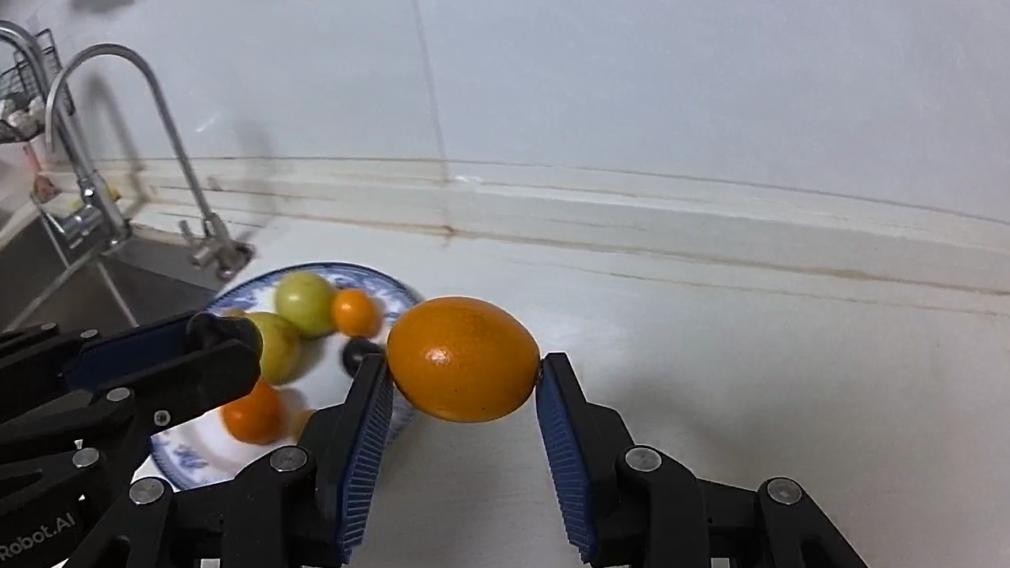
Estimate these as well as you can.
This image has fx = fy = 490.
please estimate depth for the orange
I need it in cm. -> 10.4 cm
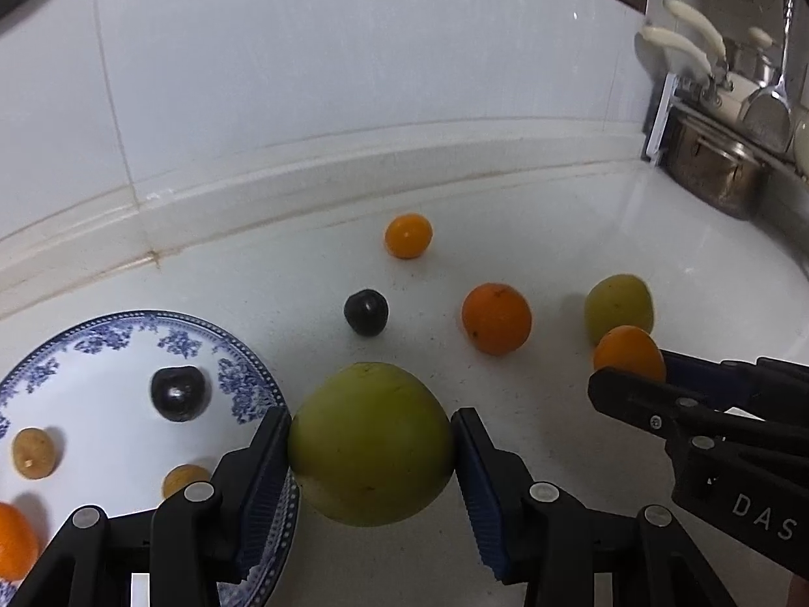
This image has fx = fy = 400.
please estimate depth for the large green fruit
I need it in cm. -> 9.3 cm
